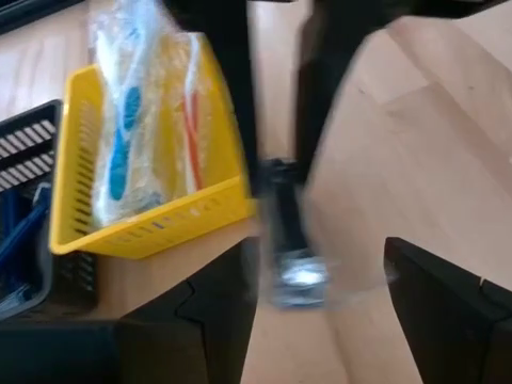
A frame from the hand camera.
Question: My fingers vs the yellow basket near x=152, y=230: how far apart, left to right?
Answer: Roughly 8.9 cm left for the yellow basket near x=152, y=230.

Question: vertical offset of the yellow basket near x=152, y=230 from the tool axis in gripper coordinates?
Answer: The TCP, moving up or down in the gripper frame to center on the yellow basket near x=152, y=230, needs to go 2.8 cm down.

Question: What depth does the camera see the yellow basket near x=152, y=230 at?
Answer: The depth is 19.1 cm.

